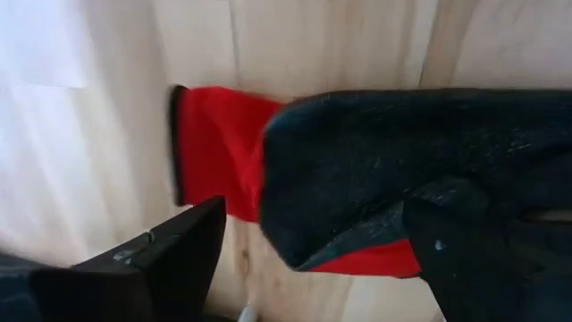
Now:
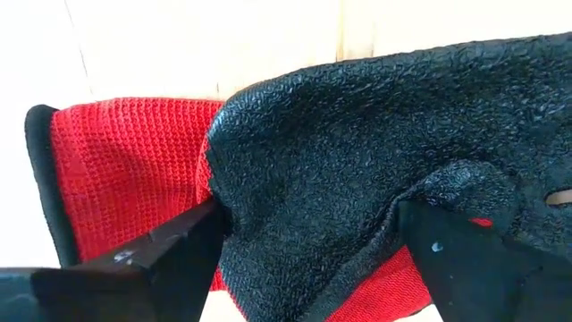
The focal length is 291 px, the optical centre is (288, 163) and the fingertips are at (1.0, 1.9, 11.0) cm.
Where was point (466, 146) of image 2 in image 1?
[455, 164]
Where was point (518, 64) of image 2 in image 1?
[490, 109]
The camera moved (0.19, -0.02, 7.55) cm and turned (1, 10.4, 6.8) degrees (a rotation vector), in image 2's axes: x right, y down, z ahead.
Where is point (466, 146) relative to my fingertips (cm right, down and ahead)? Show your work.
Match in image 1: (455, 164)
Lens distortion: small
Corrected for the turn = (455, 164) rotated by (-1, -10.4, -6.8) degrees = (390, 154)
Parallax in x = 390 - 466 = -76 px
Pixels from centre = 390 - 288 = 102 px
Depth = (focal length * move right - pixels from centre * move ahead) / parallax = (291 * 0.19 - 102 * 7.55) / (-76) = (55.29 - 770.1) / (-76) = -714.81 / (-76) = 9.4 cm
Right of the camera: about 5.9 cm
Down from the camera: about -0.6 cm
From the fingertips = (right, down, depth) - fingertips = (5.9, -0.6, 9.4) - (1.0, 1.9, 11.0) = (4.9, -2.5, -1.6) cm
Between the fingers? no
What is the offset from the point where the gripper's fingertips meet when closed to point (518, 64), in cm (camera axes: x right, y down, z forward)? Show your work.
Match in image 1: (490, 109)
Lens distortion: small
Corrected for the turn = (490, 109) rotated by (-1, -10.4, -6.8) degrees = (413, 101)
Parallax in x = 413 - 518 = -105 px
Pixels from centre = 413 - 288 = 125 px
Depth = (focal length * move right - pixels from centre * move ahead) / parallax = (291 * 0.19 - 125 * 7.55) / (-105) = (55.29 - 943.75) / (-105) = -888.46 / (-105) = 8.5 cm
Right of the camera = (x - centre x) * depth / focal length = (518 - 288) * 8.5 / 291 = 6.7 cm
Down from the camera = (y - centre y) * depth / focal length = (64 - 163) * 8.5 / 291 = -2.9 cm
From the fingertips = (right, down, depth) - fingertips = (6.7, -2.9, 8.5) - (1.0, 1.9, 11.0) = (5.7, -4.8, -2.5) cm
Between the fingers? no
